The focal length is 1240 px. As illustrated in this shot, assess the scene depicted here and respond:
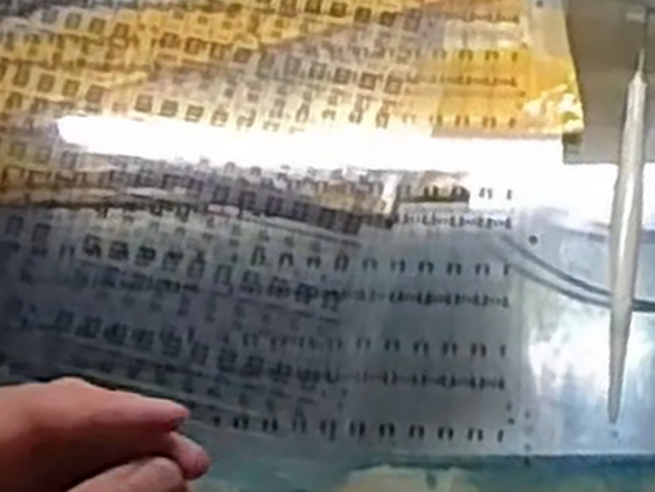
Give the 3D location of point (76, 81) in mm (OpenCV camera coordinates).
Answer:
(-96, -64, 489)

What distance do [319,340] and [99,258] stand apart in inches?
3.39

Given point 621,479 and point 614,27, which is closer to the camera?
point 621,479

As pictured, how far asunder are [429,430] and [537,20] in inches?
6.58

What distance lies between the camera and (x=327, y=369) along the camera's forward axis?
17.41 inches

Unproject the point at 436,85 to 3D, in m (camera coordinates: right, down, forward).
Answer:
(0.042, -0.062, 0.473)

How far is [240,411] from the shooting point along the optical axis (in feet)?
1.447

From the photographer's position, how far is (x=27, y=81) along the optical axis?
493 millimetres

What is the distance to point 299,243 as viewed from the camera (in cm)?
45.8

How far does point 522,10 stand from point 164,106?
144mm

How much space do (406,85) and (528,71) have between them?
47mm

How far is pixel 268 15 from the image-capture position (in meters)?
0.493

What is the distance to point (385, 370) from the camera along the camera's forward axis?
439mm

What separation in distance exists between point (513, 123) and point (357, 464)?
0.450ft

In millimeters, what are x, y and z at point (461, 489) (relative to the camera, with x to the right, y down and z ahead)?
(46, 83, 433)

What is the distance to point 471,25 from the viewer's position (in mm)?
483

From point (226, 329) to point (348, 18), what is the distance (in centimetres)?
13.3

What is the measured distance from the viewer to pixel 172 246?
46.3 centimetres

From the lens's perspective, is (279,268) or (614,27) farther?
(614,27)

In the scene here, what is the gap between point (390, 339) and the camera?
17.41 inches
